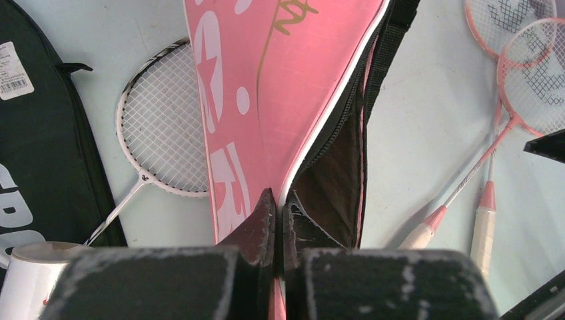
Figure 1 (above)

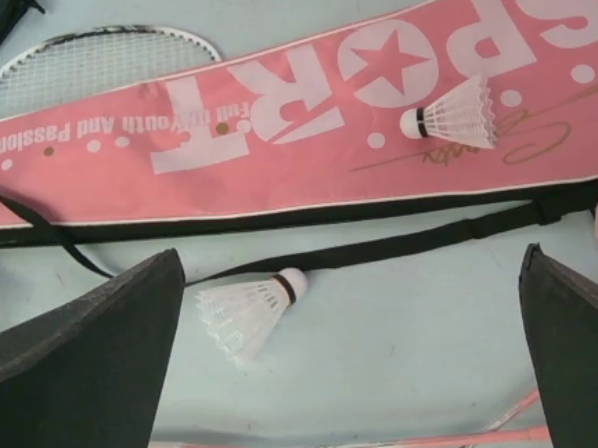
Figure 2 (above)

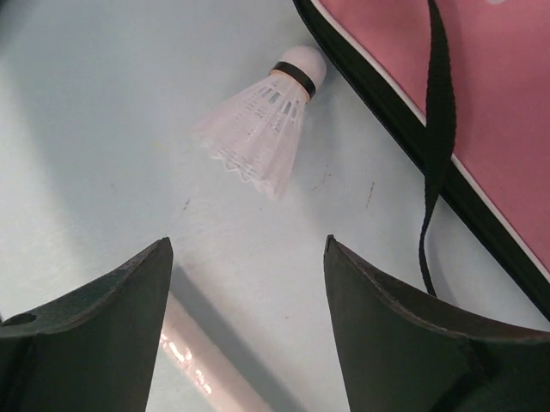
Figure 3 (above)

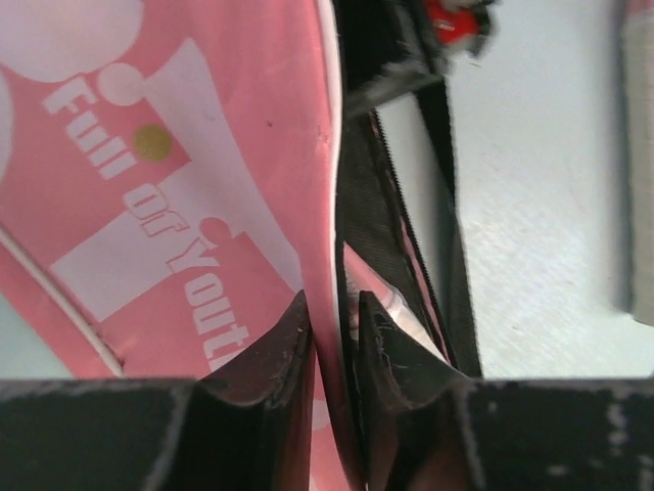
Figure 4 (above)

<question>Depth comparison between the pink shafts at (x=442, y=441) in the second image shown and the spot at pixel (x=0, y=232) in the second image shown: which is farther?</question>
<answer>The spot at pixel (x=0, y=232) in the second image shown</answer>
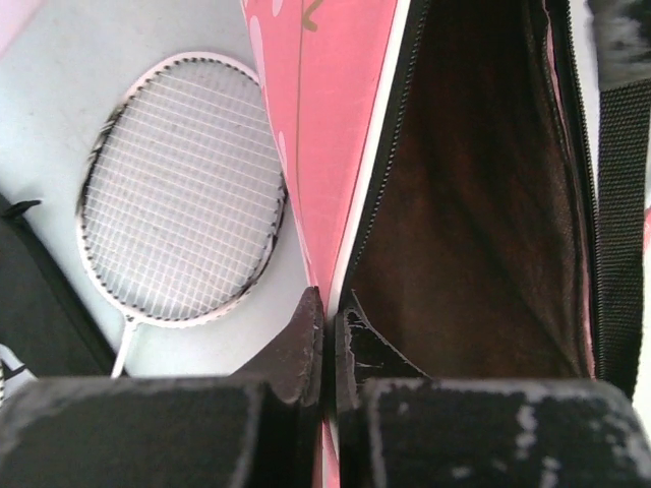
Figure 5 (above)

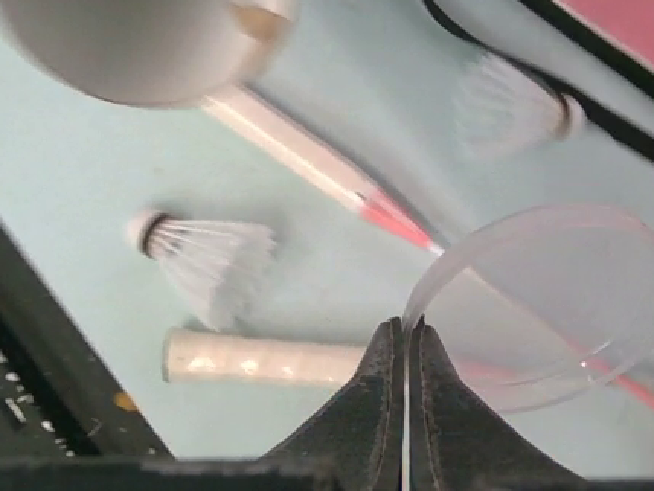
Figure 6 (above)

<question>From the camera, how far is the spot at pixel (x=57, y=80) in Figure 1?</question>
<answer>33.1 cm</answer>
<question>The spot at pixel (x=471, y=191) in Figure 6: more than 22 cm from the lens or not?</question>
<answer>Yes</answer>
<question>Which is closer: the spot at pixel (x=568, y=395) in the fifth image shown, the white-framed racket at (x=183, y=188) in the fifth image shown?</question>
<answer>The spot at pixel (x=568, y=395) in the fifth image shown</answer>
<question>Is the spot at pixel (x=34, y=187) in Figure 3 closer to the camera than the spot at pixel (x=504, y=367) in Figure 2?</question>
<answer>Yes</answer>
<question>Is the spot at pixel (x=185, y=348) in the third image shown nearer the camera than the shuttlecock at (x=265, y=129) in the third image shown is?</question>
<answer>No</answer>
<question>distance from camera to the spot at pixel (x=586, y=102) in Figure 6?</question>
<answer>42.5 cm</answer>
